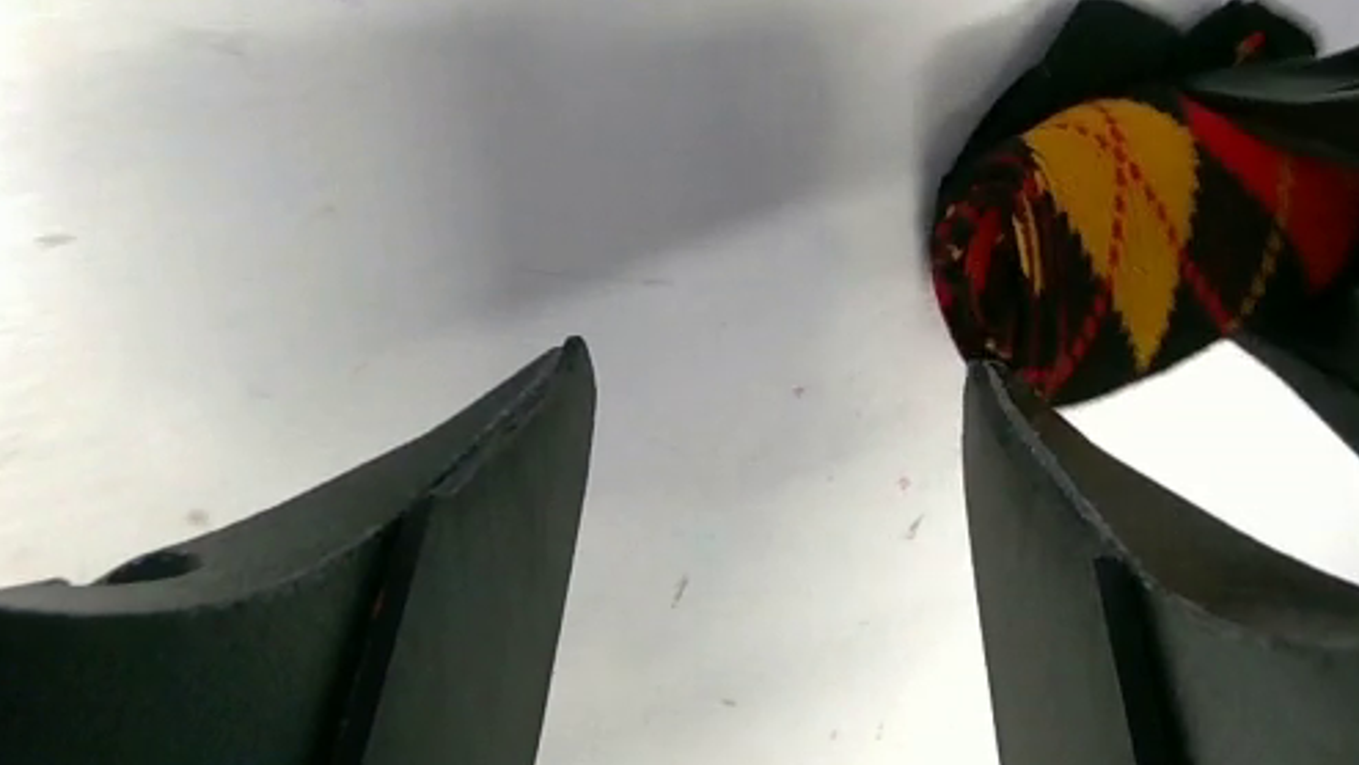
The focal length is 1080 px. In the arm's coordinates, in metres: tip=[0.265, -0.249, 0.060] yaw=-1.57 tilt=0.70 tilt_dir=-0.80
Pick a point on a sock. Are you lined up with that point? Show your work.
Sock: at (1121, 229)
Where the gripper would land, going straight down: (641, 251)
Offset right in the image ≈ 0.064 m
Offset up in the image ≈ 0.009 m
Image right, in the arm's axes = (cos(yaw), sin(yaw)) = (cos(-1.57), sin(-1.57)) = (0.001, -1.000)
Image up, in the arm's axes = (-sin(yaw), cos(yaw)) = (1.000, 0.001)
Move = offset right × image right + offset up × image up = 0.064 × (0.001, -1.000) + 0.009 × (1.000, 0.001) = (0.009, -0.064) m
New position = tip + move = (0.265, -0.249) + (0.009, -0.064) = (0.274, -0.313) m
Length of the move = √(0.009² + (-0.064)²) = 0.065 m
Lined up (within 0.02 m)? 0.065 ≥ 0.02, so no
